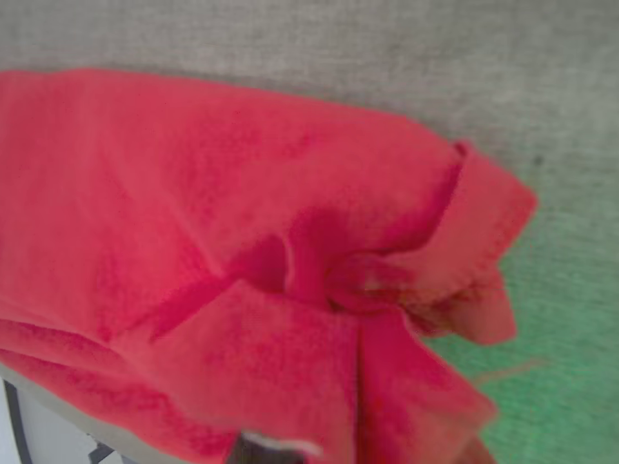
More than 40 mm between the camera and the green tint at <588, 361>?
(1) No
(2) Yes
=> 2
Compute the depth of point <599, 188> in camera coordinates.
(1) 61 mm
(2) 96 mm
=> 1
Guess how far point <476, 135> is from the lens.
(1) 48 mm
(2) 68 mm
=> 2
Give the 3D distance separating point <343, 55> and the green tint at <588, 361>.
(1) 62 mm
(2) 134 mm
(3) 197 mm
(4) 91 mm
=> 4
